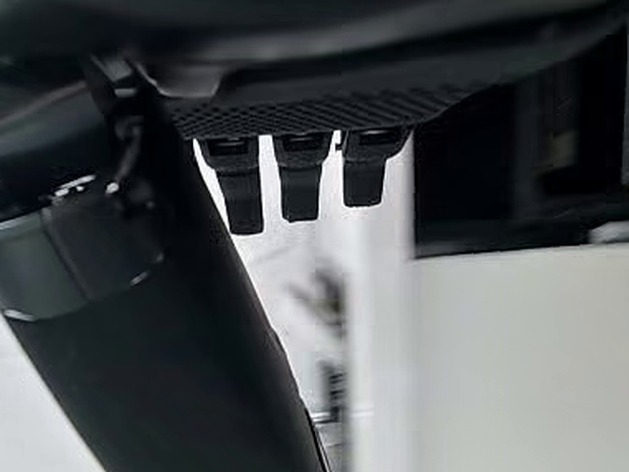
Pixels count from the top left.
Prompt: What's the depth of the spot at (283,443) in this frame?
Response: ~7.1 cm

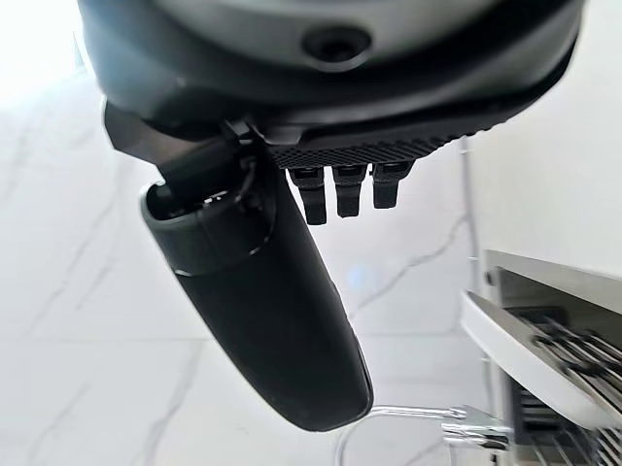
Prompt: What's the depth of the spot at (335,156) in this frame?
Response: ~6.5 cm

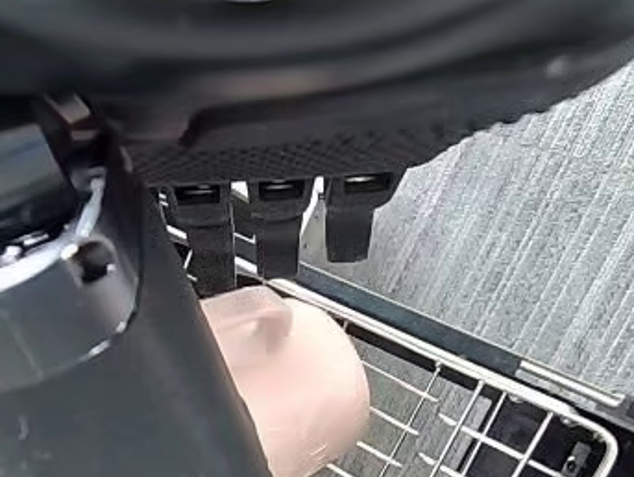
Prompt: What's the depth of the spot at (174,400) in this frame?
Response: ~5.6 cm

